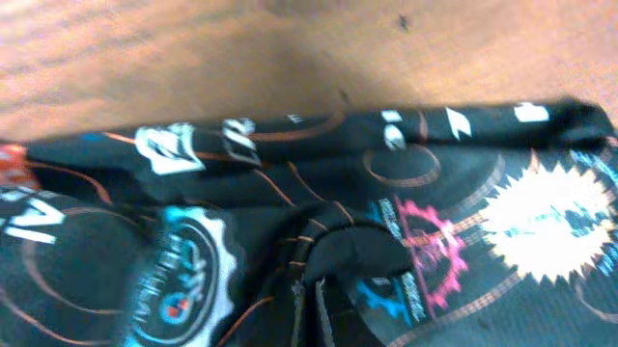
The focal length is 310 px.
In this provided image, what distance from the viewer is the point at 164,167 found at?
11.8 cm

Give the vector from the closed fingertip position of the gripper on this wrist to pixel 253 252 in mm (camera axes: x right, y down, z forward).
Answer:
(-19, -7, 12)

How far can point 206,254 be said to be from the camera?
0.106 metres

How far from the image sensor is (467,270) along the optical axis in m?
0.104

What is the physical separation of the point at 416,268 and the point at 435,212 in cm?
2.0

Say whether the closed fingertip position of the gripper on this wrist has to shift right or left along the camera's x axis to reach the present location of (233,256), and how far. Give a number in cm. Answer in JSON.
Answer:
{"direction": "left", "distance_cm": 2.6}

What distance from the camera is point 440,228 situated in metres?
0.107

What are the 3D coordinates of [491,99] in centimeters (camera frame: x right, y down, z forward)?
(7.2, -3.0, 12.5)

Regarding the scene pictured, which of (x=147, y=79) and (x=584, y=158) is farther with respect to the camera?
(x=147, y=79)

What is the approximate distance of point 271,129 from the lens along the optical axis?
0.115m

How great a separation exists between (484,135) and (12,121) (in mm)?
197

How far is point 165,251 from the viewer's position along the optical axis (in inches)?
4.17

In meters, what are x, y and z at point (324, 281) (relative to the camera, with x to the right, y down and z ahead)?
(0.004, 0.029, 0.084)

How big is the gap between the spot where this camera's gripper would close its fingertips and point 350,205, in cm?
3.1

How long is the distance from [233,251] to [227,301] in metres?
0.016

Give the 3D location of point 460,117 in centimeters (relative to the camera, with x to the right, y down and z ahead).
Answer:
(5.3, -2.1, 11.2)

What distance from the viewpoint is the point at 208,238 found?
107mm

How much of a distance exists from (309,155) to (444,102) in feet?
0.196

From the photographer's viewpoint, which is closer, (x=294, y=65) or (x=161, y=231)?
(x=161, y=231)

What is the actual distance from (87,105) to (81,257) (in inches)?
2.81

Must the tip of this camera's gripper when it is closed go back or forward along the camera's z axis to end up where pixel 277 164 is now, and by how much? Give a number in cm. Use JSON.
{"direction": "forward", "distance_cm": 2.1}

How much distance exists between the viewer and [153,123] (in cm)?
13.4

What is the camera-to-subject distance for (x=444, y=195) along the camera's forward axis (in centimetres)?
10.8

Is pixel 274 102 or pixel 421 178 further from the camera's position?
pixel 274 102

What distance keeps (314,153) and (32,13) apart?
0.464ft
